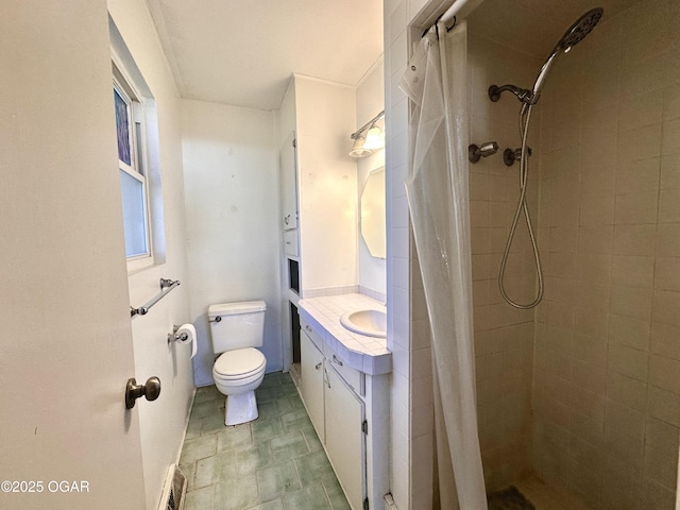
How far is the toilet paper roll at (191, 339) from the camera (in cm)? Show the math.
Edges: (178, 326), (197, 351)
Real size ≈ 19.4 cm
Apparent size = √((197 - 178)² + (351 - 326)²) = 31 px
Focal length ≈ 260 px
Distance = focal length · real size / apparent size = 260 · 19.4 / 31 = 162.7 cm
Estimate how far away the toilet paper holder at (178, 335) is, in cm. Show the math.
Edges: (167, 335), (189, 335)
Real size ≈ 13.1 cm
Apparent size = 189 - 167 = 22 px
Distance = focal length · real size / apparent size = 260 · 13.1 / 22 = 154.8 cm
